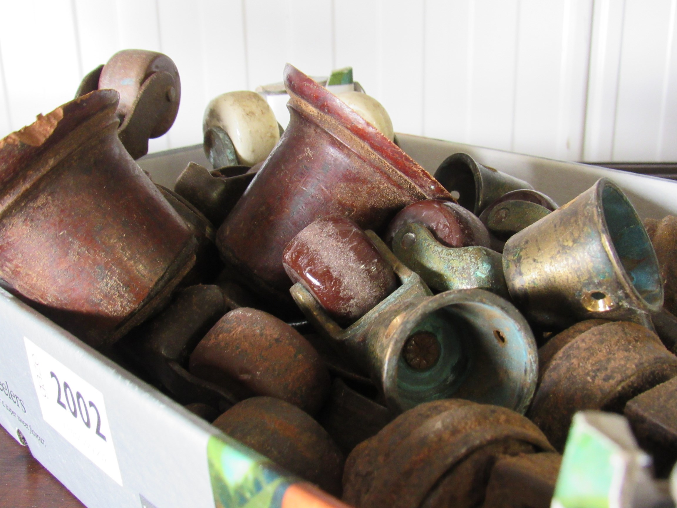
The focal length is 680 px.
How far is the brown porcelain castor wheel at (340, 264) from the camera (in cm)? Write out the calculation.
Opposite edges: (305, 226), (370, 309)
True size ≈ 2.5 cm
Apparent size = √((370 − 305)² + (309 − 226)²) = 105 px
Distance from the camera = focal length × true size / apparent size = 680 × 2.5 / 105 = 16.2 cm
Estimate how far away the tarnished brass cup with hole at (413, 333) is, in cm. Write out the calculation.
Opposite edges: (366, 234), (526, 410)
True size ≈ 5.4 cm
Apparent size = √((526 − 366)² + (410 − 234)²) = 238 px
Distance from the camera = focal length × true size / apparent size = 680 × 5.4 / 238 = 15.4 cm
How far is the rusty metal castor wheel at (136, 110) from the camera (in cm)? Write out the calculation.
Opposite edges: (98, 66), (162, 135)
True size ≈ 3.3 cm
Apparent size = √((162 − 98)² + (135 − 66)²) = 94 px
Distance from the camera = focal length × true size / apparent size = 680 × 3.3 / 94 = 23.9 cm
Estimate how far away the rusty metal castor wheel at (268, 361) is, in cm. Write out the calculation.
Opposite edges: (207, 333), (326, 395)
True size ≈ 3.1 cm
Apparent size = √((326 − 207)² + (395 − 333)²) = 134 px
Distance from the camera = focal length × true size / apparent size = 680 × 3.1 / 134 = 15.7 cm
